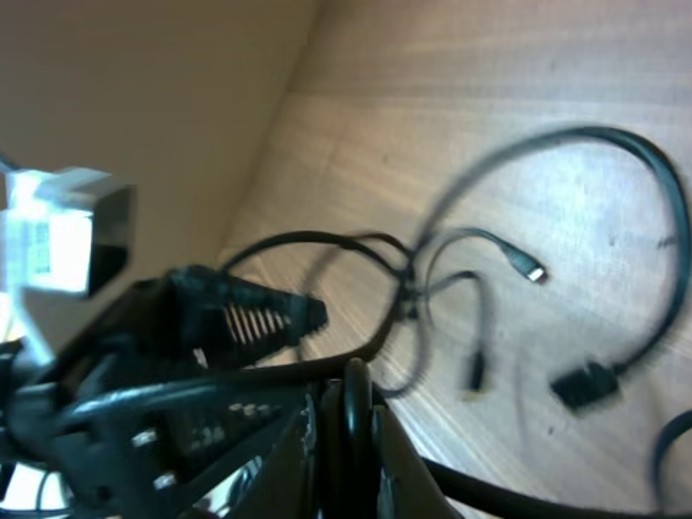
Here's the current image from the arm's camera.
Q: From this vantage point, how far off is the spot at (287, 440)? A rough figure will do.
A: 75 millimeters
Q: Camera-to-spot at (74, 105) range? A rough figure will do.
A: 704 millimeters
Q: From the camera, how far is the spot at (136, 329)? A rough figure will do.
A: 198 millimeters
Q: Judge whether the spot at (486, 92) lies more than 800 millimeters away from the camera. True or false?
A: false
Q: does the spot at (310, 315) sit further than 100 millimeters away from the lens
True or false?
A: true
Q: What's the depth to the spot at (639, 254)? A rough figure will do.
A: 312 millimeters
